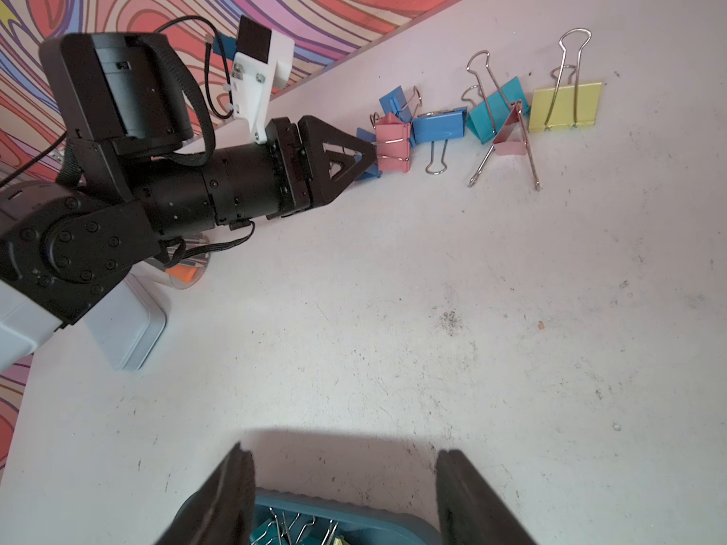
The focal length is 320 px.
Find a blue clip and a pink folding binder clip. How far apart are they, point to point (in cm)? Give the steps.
Blue clip: pixel (437, 126), depth: about 33.9 cm
Pink folding binder clip: pixel (392, 132), depth: about 33.2 cm
Gap across the image: about 4.9 cm
Depth gap = 33.9 - 33.2 = 0.7 cm
Distance = sqrt(gap across the image^2 + depth gap^2) = sqrt(4.9^2 + 0.7^2) = 4.9 cm
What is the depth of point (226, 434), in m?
0.356
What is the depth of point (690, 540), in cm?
19.7
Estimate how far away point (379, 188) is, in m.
0.372
